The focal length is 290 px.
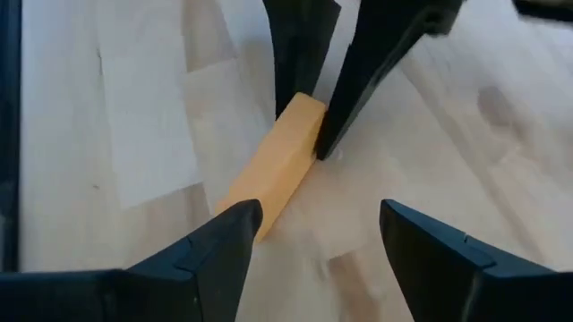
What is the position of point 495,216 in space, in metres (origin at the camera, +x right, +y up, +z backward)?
(0.089, -0.024, -0.127)

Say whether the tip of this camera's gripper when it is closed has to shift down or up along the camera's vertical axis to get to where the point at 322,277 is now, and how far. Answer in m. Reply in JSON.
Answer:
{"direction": "down", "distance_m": 0.031}

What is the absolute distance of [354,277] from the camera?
12.4 centimetres

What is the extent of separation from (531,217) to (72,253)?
8.29 inches

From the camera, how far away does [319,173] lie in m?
0.142

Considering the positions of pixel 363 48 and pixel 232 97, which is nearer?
pixel 363 48

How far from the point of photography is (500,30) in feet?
0.529

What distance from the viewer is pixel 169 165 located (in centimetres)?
15.1

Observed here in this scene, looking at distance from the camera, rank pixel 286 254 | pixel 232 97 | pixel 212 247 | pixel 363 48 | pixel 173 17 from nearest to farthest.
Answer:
pixel 212 247 < pixel 363 48 < pixel 286 254 < pixel 232 97 < pixel 173 17

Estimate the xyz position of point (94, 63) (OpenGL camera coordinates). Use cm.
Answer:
(-12.3, 6.1, -18.0)

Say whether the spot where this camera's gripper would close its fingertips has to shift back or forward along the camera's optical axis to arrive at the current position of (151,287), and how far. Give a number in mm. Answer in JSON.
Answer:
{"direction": "back", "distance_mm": 65}

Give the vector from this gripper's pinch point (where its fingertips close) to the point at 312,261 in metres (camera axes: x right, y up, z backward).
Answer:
(-0.002, -0.025, -0.019)

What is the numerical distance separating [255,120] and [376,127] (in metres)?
0.063

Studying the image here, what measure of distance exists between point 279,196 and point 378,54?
0.223 ft

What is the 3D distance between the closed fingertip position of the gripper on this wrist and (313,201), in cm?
2.8

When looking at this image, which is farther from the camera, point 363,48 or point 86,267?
point 86,267

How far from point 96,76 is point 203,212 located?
0.375 feet

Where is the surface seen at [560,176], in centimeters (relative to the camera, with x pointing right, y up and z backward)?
(12.0, -0.7, -13.1)

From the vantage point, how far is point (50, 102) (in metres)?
0.173

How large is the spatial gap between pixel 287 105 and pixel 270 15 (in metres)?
0.039

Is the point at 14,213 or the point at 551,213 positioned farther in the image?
the point at 14,213

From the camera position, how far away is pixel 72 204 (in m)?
0.148

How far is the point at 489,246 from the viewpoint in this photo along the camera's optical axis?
0.226 ft

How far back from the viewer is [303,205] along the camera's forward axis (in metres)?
0.137

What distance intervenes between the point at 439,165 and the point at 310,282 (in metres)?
0.080

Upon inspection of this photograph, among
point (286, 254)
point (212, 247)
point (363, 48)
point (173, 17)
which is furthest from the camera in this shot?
point (173, 17)

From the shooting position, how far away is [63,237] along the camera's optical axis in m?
0.142
